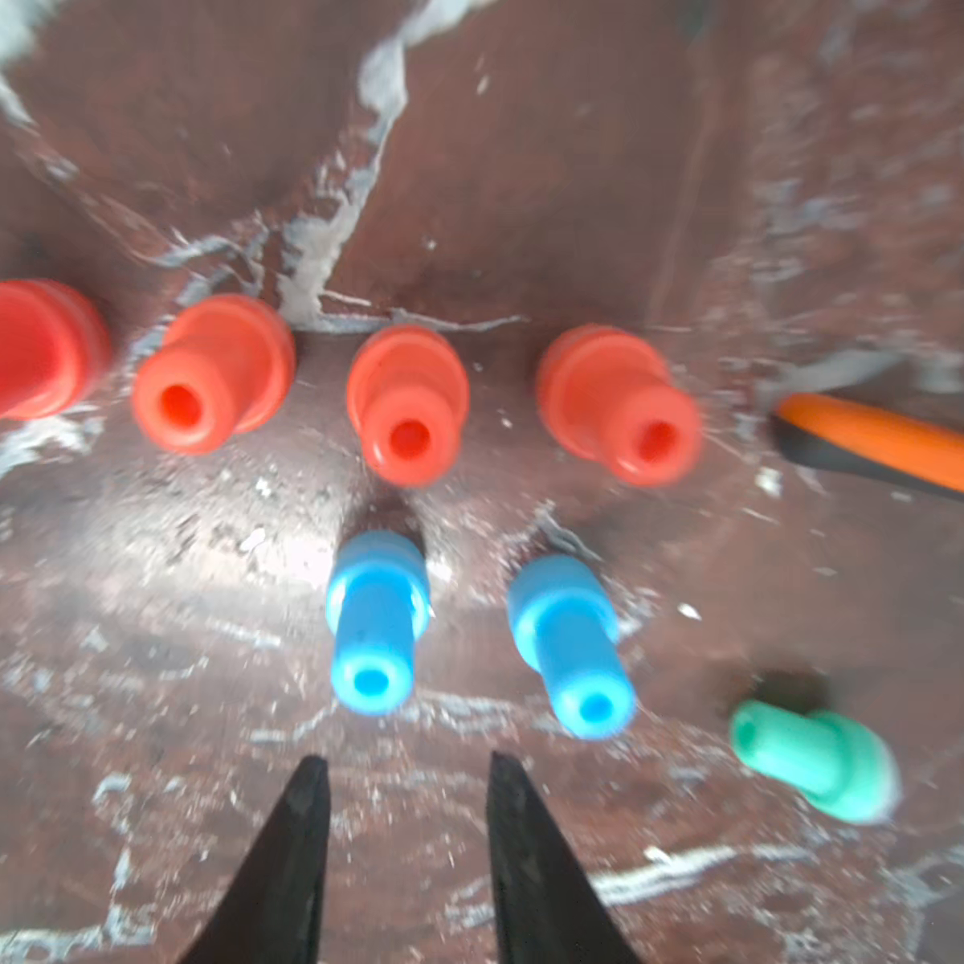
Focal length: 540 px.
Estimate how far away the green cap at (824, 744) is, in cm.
15.2
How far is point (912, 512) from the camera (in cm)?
14.5
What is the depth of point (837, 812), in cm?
15.5
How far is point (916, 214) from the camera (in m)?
0.117
